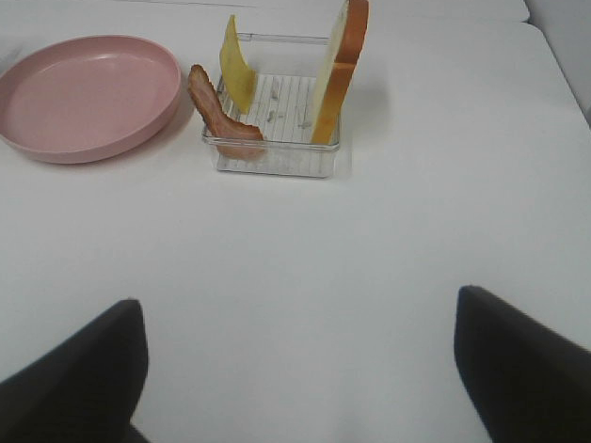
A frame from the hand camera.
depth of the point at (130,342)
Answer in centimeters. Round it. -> 11 cm
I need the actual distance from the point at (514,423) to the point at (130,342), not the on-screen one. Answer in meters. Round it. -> 0.08 m
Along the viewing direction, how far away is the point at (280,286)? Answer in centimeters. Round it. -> 40 cm
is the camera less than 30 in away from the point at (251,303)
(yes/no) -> yes
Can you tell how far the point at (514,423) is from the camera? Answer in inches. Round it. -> 4 in
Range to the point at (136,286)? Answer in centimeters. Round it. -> 40 cm
